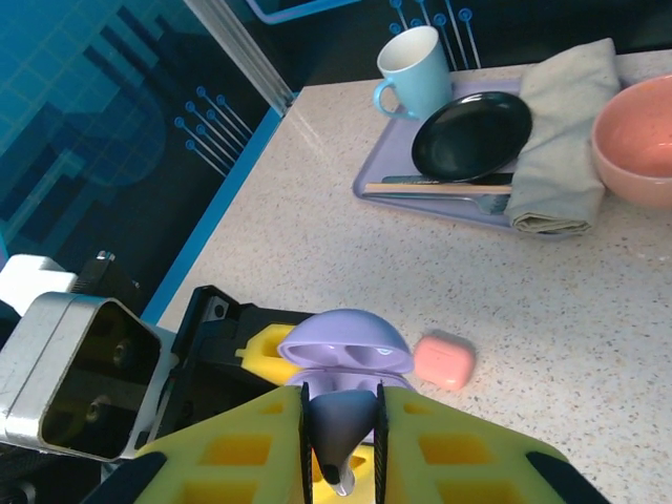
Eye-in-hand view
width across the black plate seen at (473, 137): 14.8 cm.
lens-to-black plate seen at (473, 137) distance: 52.4 cm.
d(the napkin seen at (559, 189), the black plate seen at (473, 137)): 15.3 cm.
